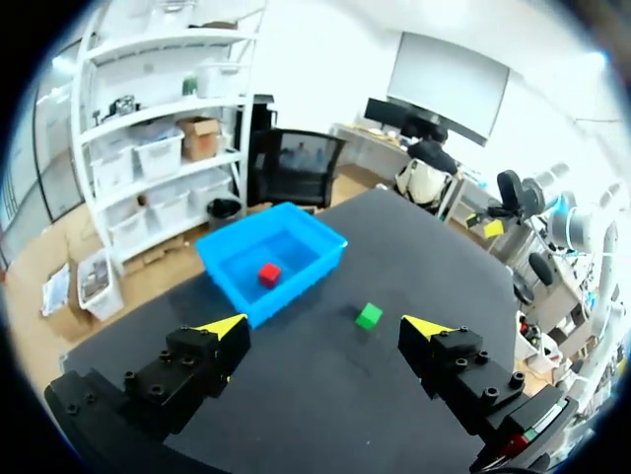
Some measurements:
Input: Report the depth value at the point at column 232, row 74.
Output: 86.3 cm.
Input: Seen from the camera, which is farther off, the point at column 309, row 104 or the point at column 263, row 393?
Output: The point at column 309, row 104.
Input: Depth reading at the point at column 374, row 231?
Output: 57.6 cm.
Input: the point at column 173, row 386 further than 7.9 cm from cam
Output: No.
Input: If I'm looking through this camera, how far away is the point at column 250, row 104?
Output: 109.0 cm.
